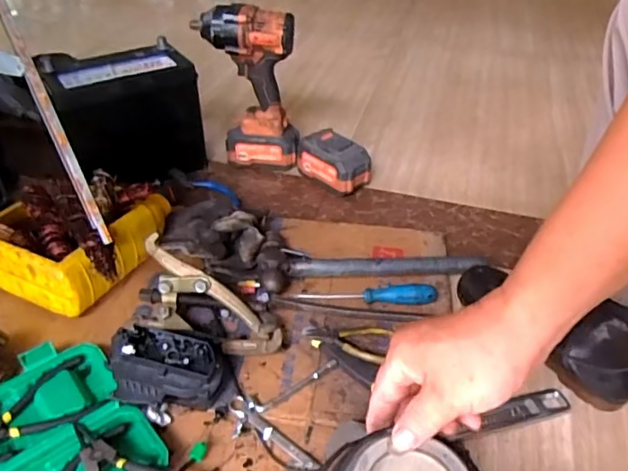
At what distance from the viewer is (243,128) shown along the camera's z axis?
0.99 m

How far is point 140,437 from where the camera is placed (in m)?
0.56

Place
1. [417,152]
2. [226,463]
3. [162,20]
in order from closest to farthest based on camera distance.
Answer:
[226,463] < [417,152] < [162,20]

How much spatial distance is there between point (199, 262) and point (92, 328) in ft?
0.56

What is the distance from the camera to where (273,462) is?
565 mm

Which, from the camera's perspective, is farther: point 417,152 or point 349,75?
point 349,75

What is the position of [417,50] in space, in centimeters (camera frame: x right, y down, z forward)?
(30.3, -54.3, 156.3)

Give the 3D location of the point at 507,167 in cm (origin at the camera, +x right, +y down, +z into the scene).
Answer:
(39.0, -13.7, 106.9)

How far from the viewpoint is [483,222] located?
35.87 inches

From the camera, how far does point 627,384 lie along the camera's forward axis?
0.60 metres

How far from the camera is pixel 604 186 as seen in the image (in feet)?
0.99

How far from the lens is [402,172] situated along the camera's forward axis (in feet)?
3.36

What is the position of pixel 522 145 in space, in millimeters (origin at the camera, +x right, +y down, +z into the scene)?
(451, -196, 1152)

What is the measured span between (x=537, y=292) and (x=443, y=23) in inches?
65.20

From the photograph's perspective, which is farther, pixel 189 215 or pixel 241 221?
pixel 189 215

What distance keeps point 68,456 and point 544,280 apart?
502 mm

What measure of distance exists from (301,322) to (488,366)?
1.397ft

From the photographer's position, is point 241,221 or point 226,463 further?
point 241,221

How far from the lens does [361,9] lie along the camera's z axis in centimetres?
188.6

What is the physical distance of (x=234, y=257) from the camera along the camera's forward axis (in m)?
0.78

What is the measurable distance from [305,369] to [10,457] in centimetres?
32.7

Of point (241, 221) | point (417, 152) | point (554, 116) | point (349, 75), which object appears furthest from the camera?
point (349, 75)

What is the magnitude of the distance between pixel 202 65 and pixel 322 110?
32.9cm
